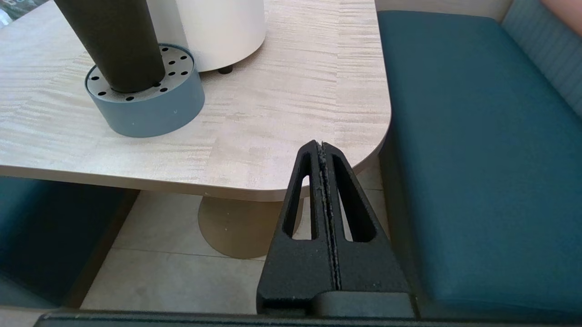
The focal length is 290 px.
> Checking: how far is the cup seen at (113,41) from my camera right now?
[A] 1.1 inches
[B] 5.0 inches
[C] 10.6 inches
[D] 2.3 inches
[C] 10.6 inches
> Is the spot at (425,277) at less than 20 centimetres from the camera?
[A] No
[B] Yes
[A] No
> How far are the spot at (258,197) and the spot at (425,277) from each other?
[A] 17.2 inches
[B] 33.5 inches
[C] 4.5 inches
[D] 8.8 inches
[A] 17.2 inches
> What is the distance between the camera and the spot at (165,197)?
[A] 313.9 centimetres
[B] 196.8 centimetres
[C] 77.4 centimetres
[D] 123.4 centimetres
[D] 123.4 centimetres
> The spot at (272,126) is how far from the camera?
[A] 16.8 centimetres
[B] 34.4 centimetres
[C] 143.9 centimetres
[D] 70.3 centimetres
[B] 34.4 centimetres
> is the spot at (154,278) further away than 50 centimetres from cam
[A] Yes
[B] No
[A] Yes
